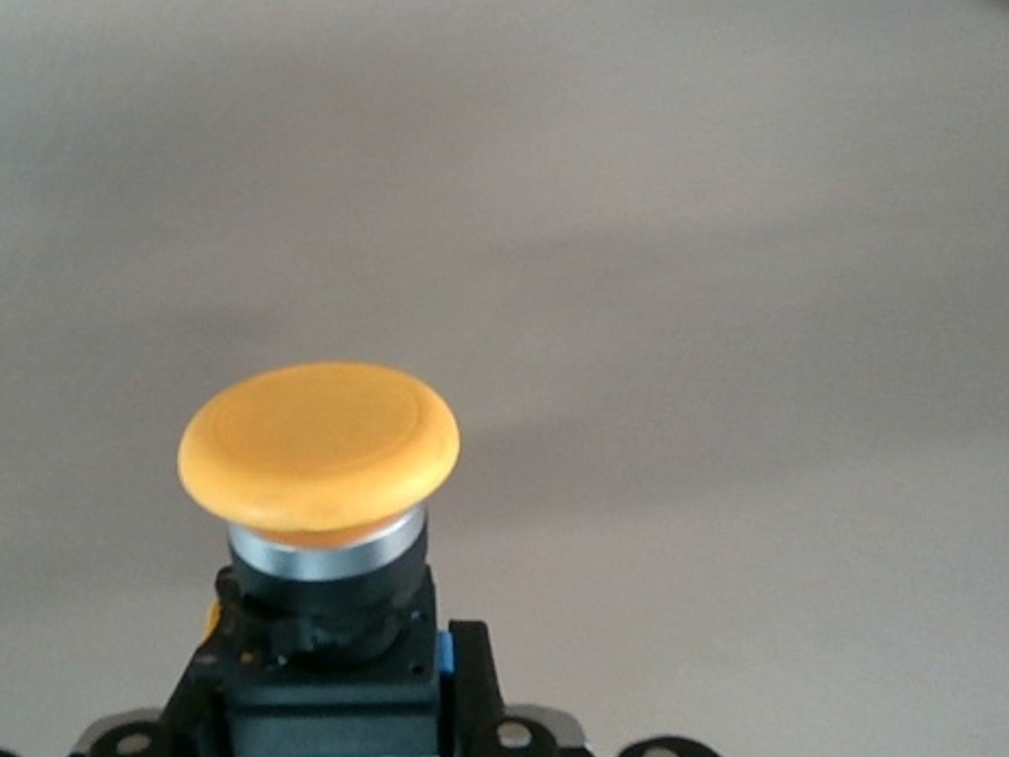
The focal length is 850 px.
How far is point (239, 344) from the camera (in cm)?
20.4
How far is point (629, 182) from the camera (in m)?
0.182
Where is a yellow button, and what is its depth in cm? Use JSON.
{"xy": [309, 453], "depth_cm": 11.5}
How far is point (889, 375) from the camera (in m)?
0.200
